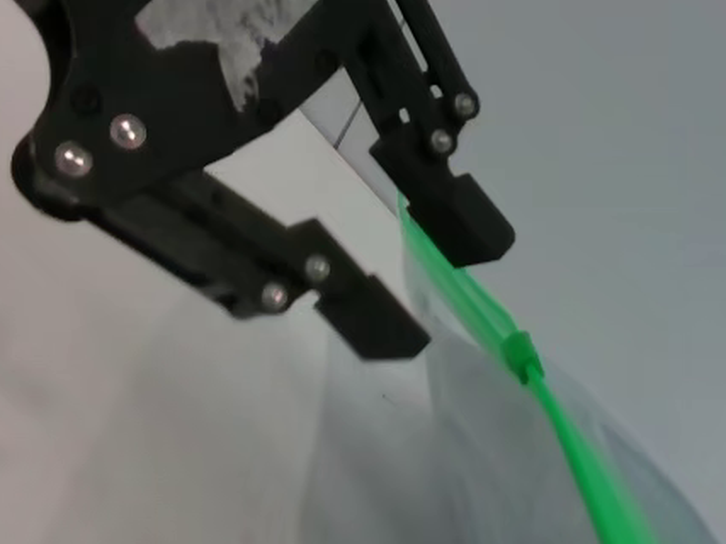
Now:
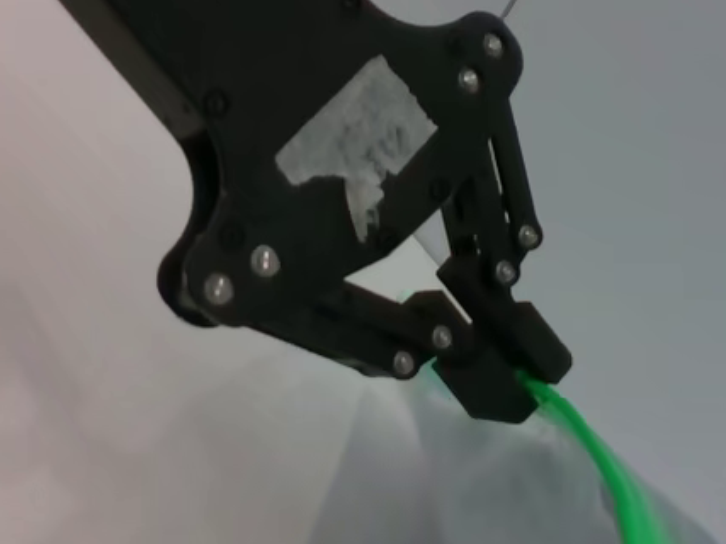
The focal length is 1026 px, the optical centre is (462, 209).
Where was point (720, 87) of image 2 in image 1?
[662, 10]
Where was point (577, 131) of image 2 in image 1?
[522, 63]
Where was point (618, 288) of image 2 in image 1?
[567, 218]
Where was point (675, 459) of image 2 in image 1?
[628, 385]
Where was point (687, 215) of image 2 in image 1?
[633, 141]
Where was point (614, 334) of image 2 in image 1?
[565, 264]
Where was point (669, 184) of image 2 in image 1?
[614, 111]
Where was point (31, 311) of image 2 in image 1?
out of view
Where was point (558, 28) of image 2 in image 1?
out of view
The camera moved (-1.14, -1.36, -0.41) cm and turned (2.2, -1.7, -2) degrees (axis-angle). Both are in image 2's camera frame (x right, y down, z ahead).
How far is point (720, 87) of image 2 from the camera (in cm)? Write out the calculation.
Match in image 1: (662, 10)
Lens distortion: small
With the camera's turn undone = (662, 10) rotated by (-2.2, 1.7, 2) degrees = (699, 57)
Disparity in y = 57 - 87 = -30 px
Pixels from centre = 57 - 209 = -152 px
Depth = (focal length * move down - pixels from centre * move ahead) / disparity = (1026 * (-1.36) - (-152) * (-0.41)) / (-30) = (-1395.36 - 62.32) / (-30) = -1457.68 / (-30) = 48.6 cm
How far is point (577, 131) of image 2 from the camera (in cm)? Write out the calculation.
Match in image 1: (522, 63)
Lens distortion: small
With the camera's turn undone = (522, 63) rotated by (-2.2, 1.7, 2) degrees = (557, 105)
Disparity in y = 105 - 131 = -26 px
Pixels from centre = 105 - 209 = -104 px
Depth = (focal length * move down - pixels from centre * move ahead) / disparity = (1026 * (-1.36) - (-104) * (-0.41)) / (-26) = (-1395.36 - 42.64) / (-26) = -1438 / (-26) = 55.3 cm
